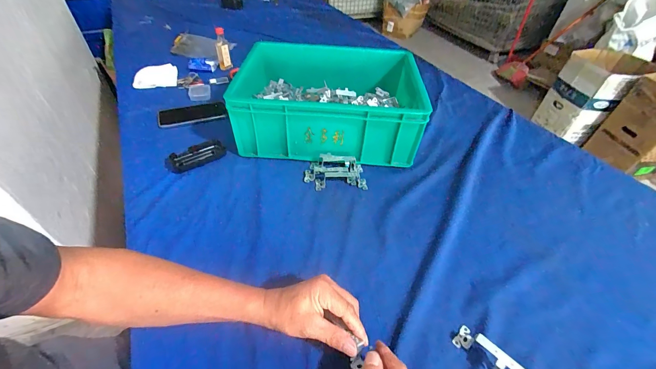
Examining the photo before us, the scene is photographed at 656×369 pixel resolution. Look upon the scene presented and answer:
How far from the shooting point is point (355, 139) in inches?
24.18

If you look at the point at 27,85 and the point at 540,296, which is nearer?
the point at 540,296

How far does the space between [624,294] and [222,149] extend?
2.537 ft

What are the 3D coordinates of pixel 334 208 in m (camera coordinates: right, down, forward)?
(0.013, 0.045, 0.566)

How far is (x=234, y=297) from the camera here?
1.219 feet

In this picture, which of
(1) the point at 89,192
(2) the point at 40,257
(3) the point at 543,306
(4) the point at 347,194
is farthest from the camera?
(1) the point at 89,192

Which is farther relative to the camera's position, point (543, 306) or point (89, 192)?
point (89, 192)

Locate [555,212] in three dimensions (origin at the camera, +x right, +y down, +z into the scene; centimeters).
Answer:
(46.1, 5.6, 59.4)

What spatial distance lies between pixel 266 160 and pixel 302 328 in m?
0.39

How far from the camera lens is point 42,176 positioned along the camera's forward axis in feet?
2.73

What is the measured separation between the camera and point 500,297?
442 mm

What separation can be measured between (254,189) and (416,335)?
0.38 m

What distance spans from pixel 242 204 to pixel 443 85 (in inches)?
29.25

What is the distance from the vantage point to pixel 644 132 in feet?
4.90

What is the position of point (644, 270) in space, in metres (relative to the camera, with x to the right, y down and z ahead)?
(0.545, 0.148, 0.505)

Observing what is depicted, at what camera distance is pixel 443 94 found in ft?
2.98

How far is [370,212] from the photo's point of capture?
0.57 m

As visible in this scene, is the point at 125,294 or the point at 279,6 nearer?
the point at 125,294

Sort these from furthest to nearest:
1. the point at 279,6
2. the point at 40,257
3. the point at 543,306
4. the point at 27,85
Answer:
the point at 279,6, the point at 27,85, the point at 543,306, the point at 40,257

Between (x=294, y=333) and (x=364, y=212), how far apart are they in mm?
273

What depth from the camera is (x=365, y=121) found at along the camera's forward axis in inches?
22.64

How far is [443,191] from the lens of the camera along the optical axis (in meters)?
0.60

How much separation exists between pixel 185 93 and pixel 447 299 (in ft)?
2.66
